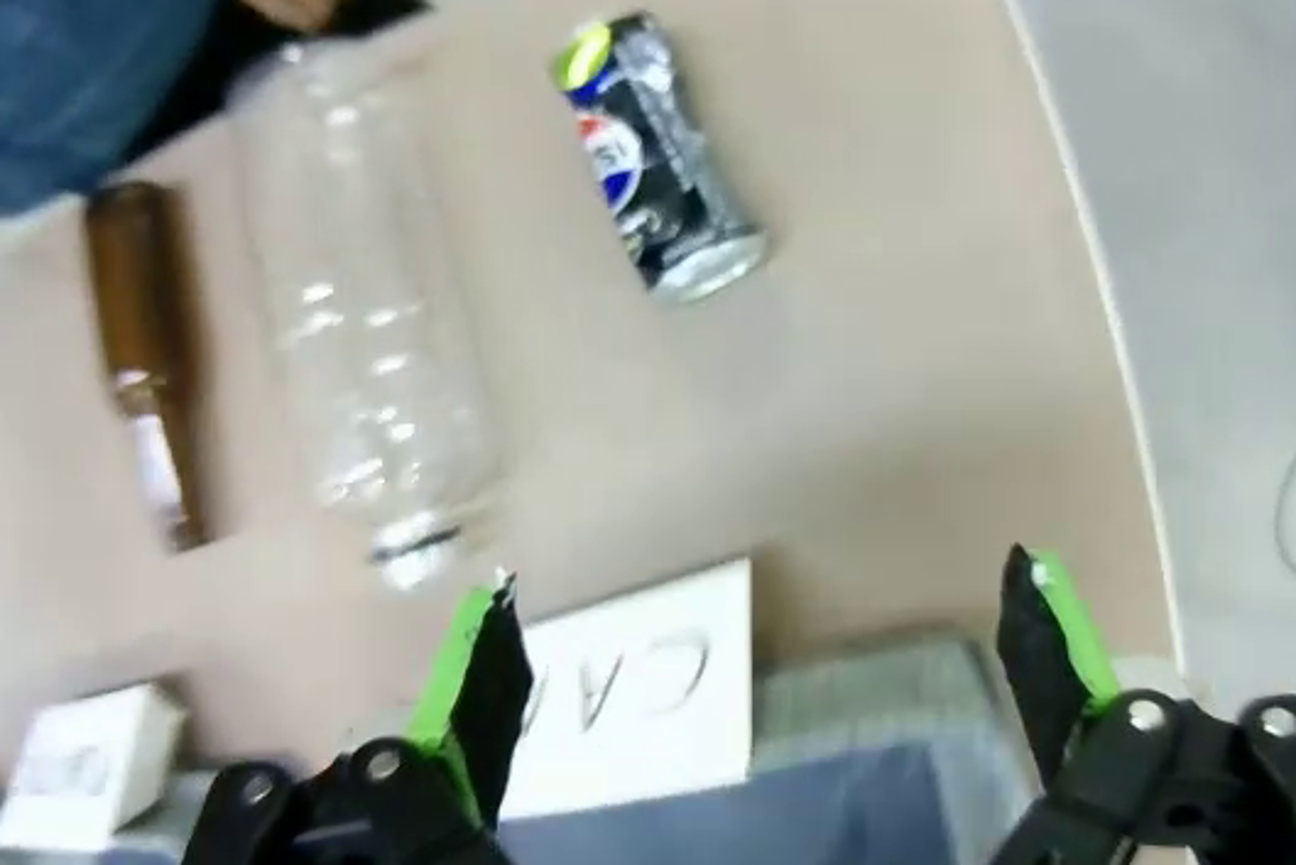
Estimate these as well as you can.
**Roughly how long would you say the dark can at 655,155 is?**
Best guess, 12.2 centimeters.

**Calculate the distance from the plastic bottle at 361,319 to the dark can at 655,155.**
Around 16.9 centimeters, point to point.

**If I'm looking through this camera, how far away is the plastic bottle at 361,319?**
Roughly 39.6 centimeters from the viewpoint.

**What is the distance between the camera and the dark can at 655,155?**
Looks like 33.1 centimeters.

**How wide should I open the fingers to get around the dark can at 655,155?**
Looks like 4.4 centimeters.

